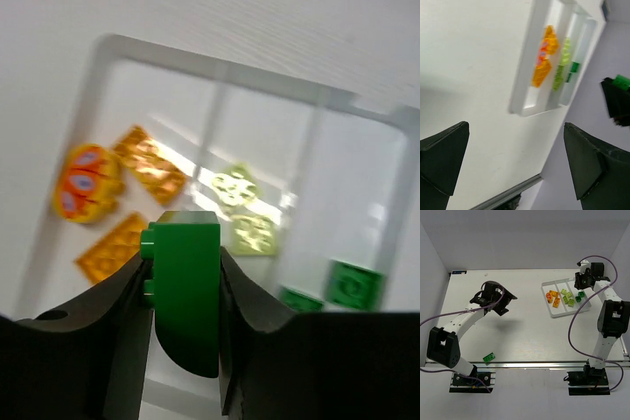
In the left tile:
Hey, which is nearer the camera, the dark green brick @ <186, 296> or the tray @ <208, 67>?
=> dark green brick
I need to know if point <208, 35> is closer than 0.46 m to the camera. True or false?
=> True
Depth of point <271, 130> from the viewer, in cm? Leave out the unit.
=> 28.9
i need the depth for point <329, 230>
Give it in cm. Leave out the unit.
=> 28.2
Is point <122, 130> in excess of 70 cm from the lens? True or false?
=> False
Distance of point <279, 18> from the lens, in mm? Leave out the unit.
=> 298
